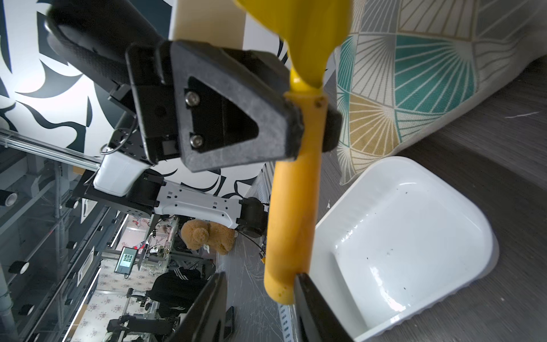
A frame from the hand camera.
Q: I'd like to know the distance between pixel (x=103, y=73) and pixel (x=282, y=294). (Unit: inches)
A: 8.0 inches.
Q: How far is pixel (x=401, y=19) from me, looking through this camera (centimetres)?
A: 20.0 centimetres.
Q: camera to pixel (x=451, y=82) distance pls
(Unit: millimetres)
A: 188 millimetres.
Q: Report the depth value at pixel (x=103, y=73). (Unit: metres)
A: 0.157 metres.
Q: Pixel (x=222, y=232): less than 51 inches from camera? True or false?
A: True.
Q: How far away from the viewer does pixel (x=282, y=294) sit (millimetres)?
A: 94 millimetres.
